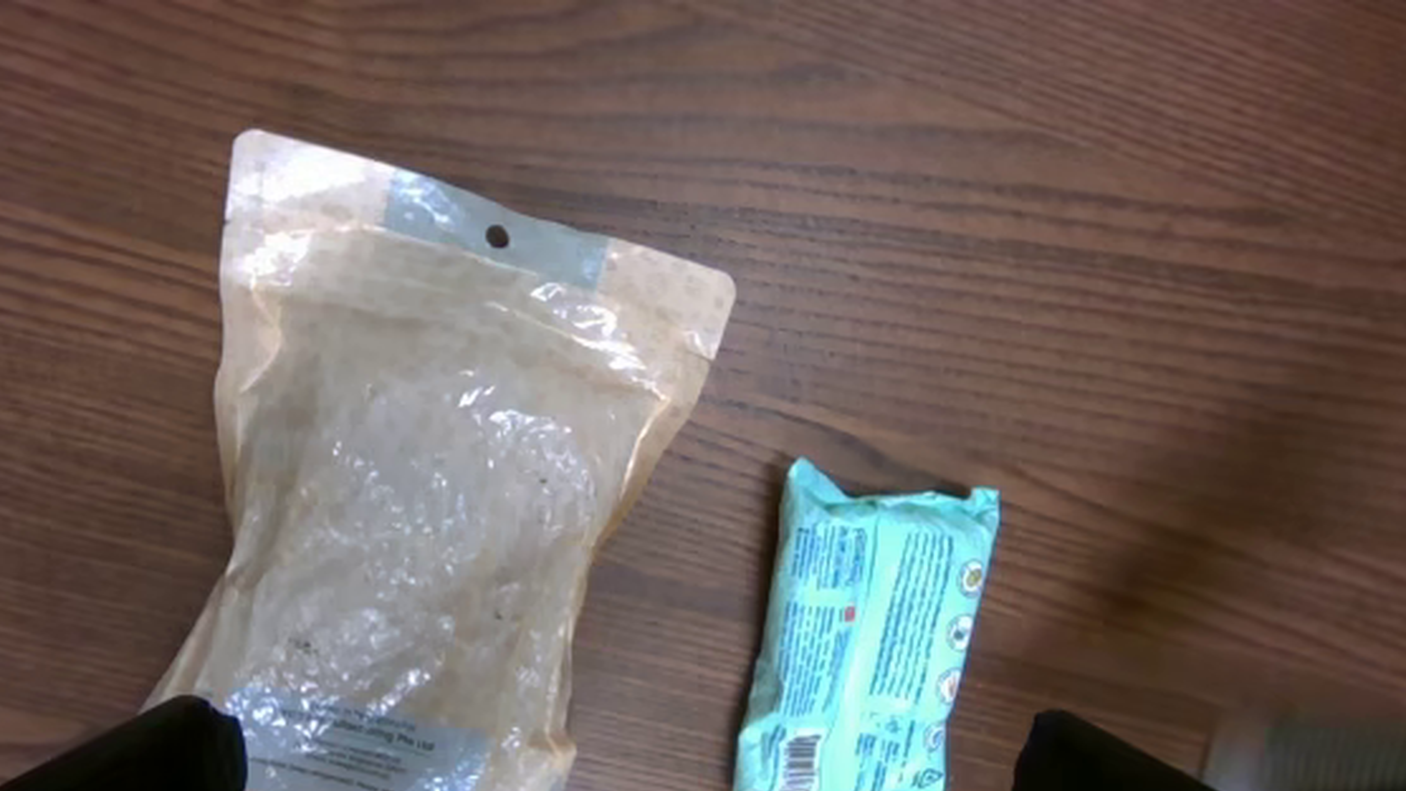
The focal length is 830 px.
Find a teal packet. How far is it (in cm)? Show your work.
Location: (883, 554)
Opposite edges: (763, 632), (962, 669)
Size in the image = sqrt((962 - 763)**2 + (669 - 632)**2) = 202 px
Real size ~ 7.1 cm
Distance from the camera = focal length * real size / size in the image = 830 * 7.1 / 202 = 29.2 cm
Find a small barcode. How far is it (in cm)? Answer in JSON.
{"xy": [800, 769], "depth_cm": 28.8}
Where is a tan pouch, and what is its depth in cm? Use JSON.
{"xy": [474, 344], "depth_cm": 25.0}
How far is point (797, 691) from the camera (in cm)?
28.0
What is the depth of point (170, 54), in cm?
25.9
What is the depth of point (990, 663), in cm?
31.3
